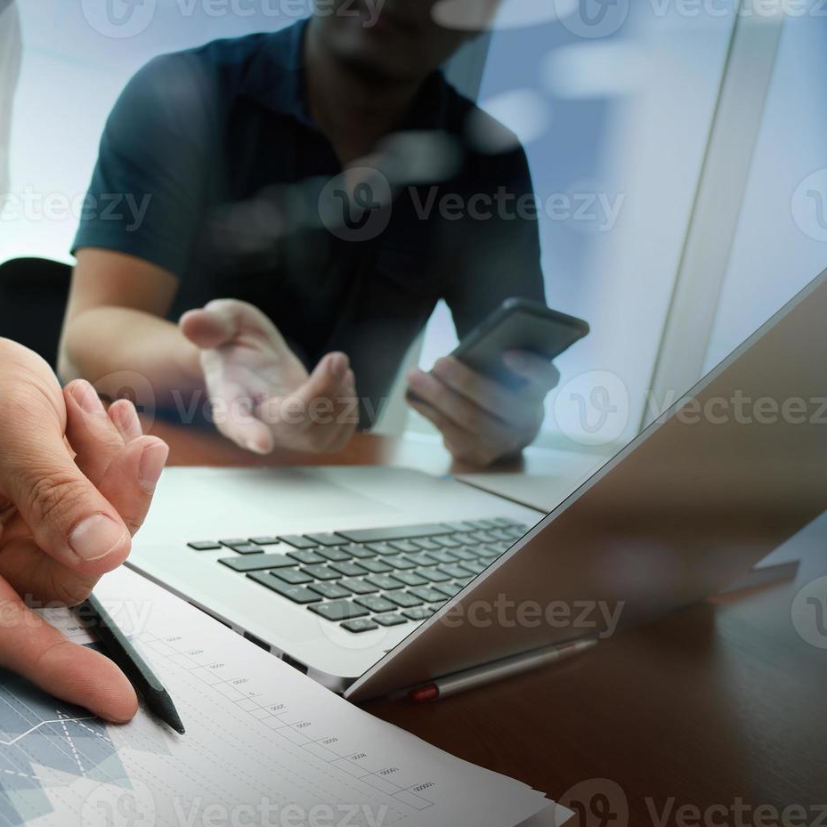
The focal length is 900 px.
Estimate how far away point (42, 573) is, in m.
0.342
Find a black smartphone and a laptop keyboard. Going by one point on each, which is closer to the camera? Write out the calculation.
Black smartphone: pixel (519, 336), depth ≈ 72.8 cm
Laptop keyboard: pixel (371, 568), depth ≈ 43.5 cm
Depths: 43.5 < 72.8
Closer: laptop keyboard
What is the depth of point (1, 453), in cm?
31.9
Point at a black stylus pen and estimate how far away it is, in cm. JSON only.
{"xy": [129, 660], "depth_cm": 30.5}
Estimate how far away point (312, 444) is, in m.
0.743
